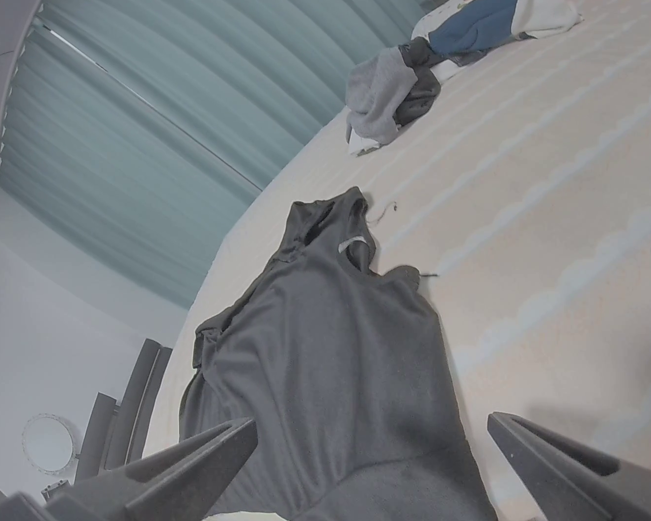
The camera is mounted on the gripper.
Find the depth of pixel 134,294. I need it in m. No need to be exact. The camera is 2.23 m from pixel 134,294.
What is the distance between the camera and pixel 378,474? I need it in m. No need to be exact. About 0.12 m.
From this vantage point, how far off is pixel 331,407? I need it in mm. It's 177 mm away.
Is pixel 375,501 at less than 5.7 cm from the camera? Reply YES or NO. NO
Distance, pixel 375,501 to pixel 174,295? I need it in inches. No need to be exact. Estimated: 111 in.
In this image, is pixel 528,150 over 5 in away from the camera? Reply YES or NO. YES
